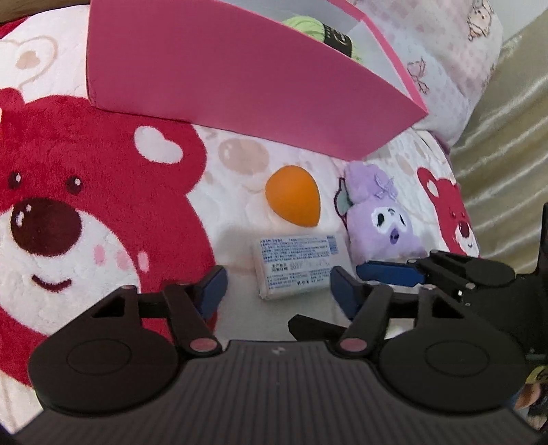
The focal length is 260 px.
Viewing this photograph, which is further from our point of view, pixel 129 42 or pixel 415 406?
pixel 129 42

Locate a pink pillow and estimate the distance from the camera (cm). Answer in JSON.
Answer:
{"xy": [441, 51], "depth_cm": 33.0}

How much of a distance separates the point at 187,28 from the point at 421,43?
41.9 cm

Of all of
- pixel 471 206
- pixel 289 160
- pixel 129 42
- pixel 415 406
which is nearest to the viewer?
pixel 415 406

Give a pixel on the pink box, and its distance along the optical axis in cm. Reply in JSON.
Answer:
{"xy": [240, 75], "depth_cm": 15.2}

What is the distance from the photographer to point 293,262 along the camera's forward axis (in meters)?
0.171

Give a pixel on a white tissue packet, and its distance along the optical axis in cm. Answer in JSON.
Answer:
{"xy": [297, 265], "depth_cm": 17.1}

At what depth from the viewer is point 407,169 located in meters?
0.352

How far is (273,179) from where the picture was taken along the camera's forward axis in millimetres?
190

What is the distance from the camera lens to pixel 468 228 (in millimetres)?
402

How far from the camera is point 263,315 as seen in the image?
165mm

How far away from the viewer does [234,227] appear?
0.182m

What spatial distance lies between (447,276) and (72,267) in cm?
24.1

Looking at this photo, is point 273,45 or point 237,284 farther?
point 237,284

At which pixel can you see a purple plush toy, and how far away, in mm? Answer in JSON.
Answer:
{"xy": [378, 219], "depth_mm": 219}

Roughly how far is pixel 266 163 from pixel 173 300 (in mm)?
158

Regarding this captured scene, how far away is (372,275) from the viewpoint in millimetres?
197

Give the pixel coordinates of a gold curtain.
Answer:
(506,144)

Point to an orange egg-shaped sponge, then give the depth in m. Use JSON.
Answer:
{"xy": [294, 199], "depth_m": 0.187}

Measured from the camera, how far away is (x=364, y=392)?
43 mm

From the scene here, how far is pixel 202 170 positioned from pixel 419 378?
7.13 inches

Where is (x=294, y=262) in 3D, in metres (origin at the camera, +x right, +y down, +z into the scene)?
(0.012, 0.035, 0.172)

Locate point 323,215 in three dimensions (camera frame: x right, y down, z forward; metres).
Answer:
(0.043, 0.004, 0.230)
